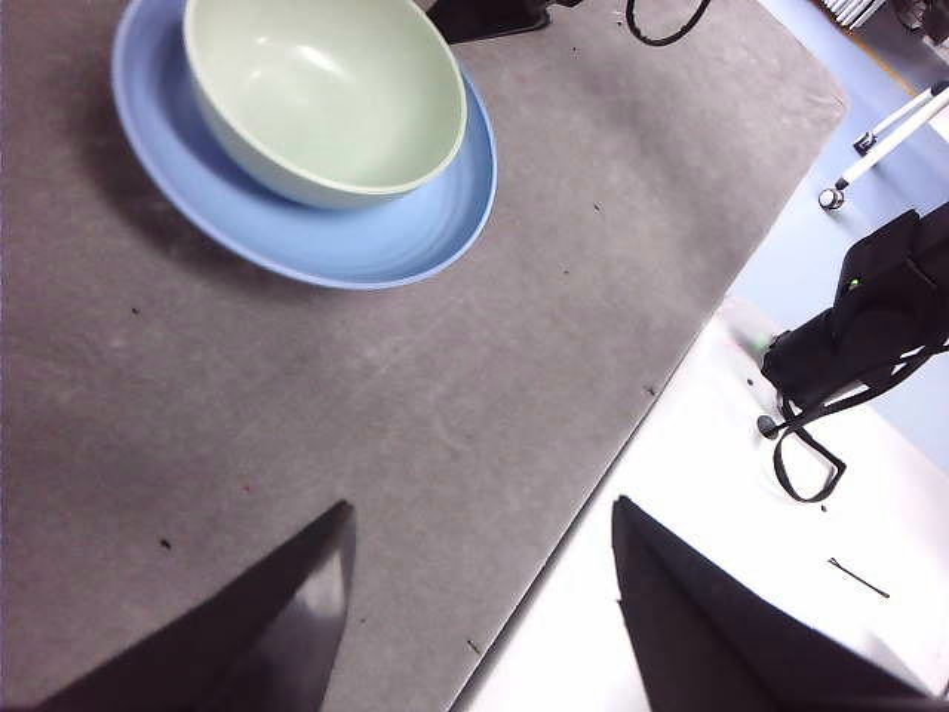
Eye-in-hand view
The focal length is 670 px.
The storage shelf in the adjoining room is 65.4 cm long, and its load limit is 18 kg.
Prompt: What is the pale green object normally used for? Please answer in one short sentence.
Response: It is normally used for holding food.

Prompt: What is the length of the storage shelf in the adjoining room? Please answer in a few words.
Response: 65.4 cm

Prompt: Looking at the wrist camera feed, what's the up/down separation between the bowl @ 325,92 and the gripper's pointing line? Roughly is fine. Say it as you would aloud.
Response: Three inches up.

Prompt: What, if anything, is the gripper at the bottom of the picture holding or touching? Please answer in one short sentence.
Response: The gripper is not holding or touching anything.

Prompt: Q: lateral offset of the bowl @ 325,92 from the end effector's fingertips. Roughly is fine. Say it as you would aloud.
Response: Four inches left.

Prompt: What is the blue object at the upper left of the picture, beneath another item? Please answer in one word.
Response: Plate

